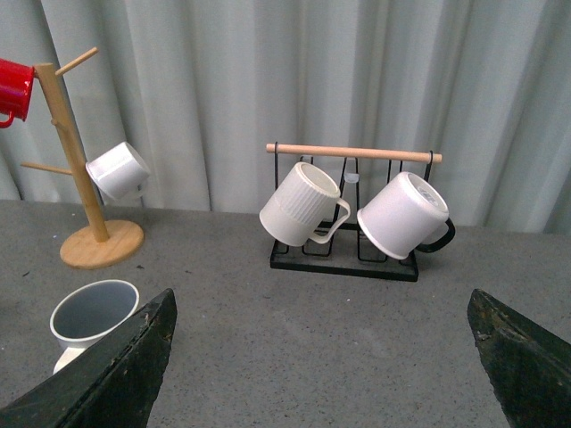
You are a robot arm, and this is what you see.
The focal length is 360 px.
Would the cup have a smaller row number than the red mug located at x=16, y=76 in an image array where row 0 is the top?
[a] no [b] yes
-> [a]
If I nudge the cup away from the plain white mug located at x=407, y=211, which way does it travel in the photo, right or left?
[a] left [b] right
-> [a]
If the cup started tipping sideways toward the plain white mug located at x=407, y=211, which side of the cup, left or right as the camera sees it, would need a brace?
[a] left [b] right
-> [b]
